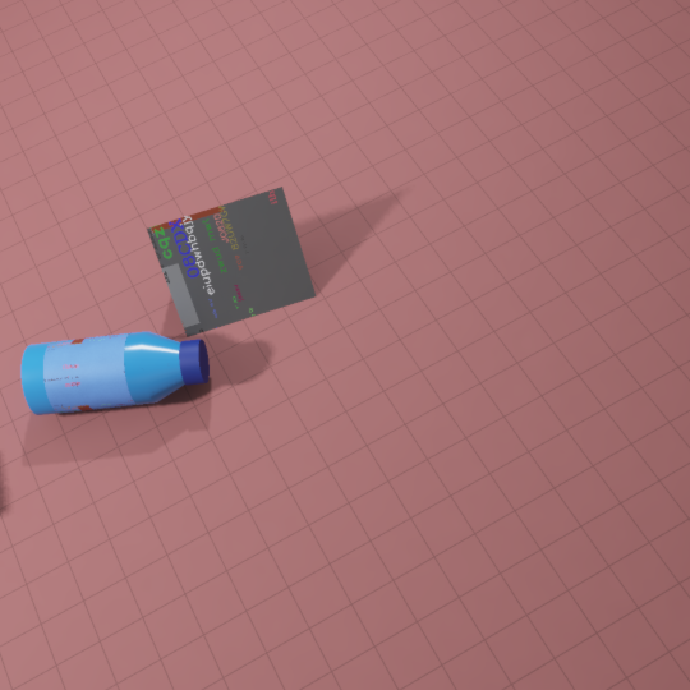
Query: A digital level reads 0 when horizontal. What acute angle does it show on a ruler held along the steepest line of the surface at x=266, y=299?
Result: 55 degrees
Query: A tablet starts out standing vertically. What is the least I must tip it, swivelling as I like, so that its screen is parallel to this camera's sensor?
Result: 60 degrees
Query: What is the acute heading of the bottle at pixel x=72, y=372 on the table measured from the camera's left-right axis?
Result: 3 degrees
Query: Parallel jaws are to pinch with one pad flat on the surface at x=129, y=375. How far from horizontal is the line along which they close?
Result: 51 degrees
